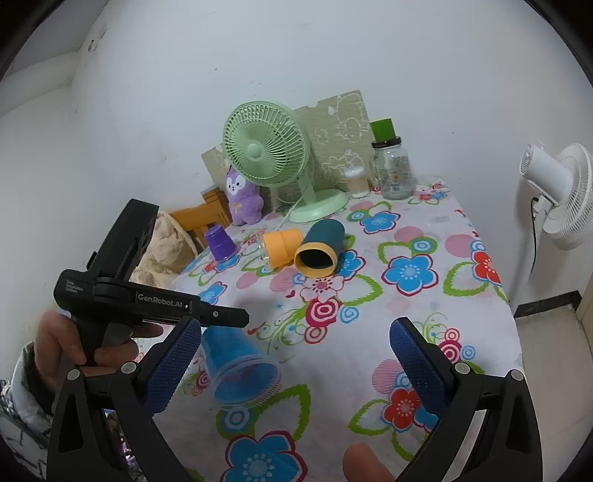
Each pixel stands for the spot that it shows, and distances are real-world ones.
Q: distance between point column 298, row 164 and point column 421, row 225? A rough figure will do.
About 287 mm.
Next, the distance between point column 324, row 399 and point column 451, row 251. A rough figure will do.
About 264 mm.
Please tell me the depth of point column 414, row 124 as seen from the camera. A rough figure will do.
About 478 mm.
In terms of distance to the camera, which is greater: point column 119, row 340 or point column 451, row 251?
Point column 451, row 251.
